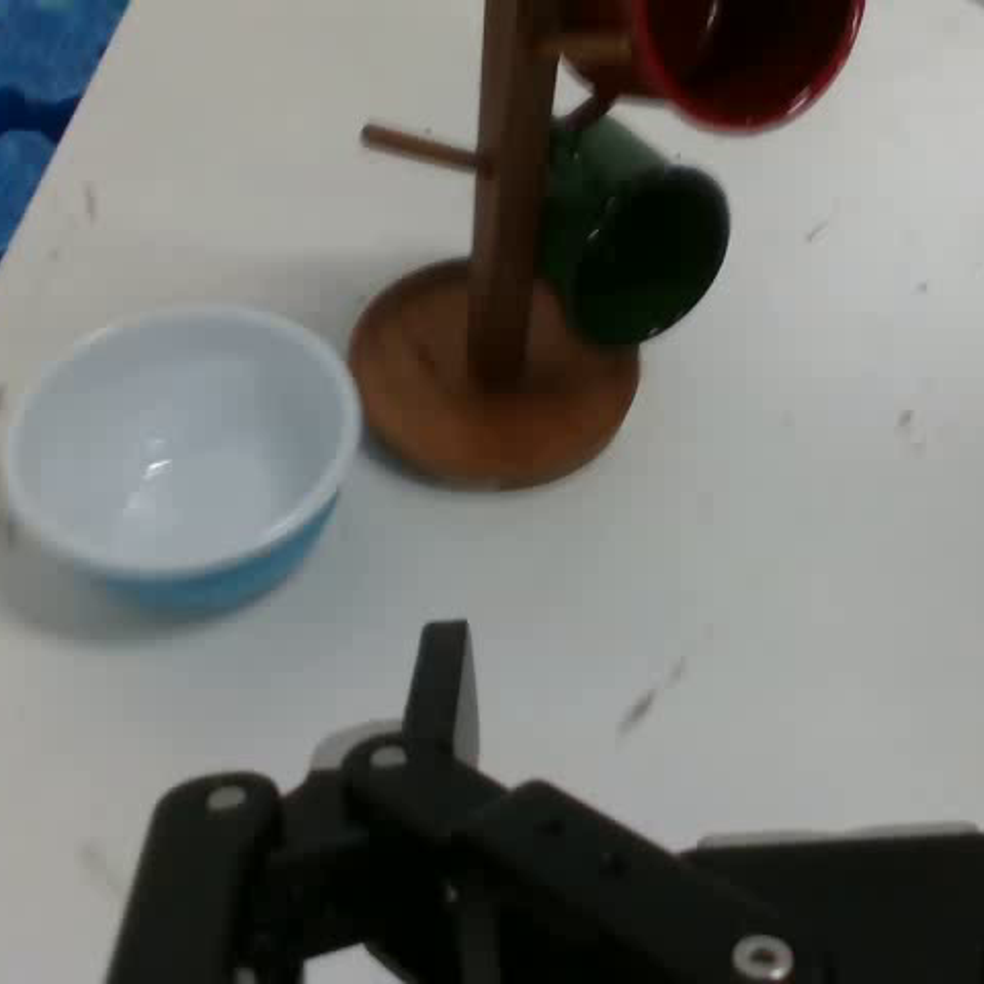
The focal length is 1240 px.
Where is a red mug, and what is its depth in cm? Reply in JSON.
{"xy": [741, 62], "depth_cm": 48.1}
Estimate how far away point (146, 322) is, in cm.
55.5
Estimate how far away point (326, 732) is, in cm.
50.7
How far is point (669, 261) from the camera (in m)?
0.56
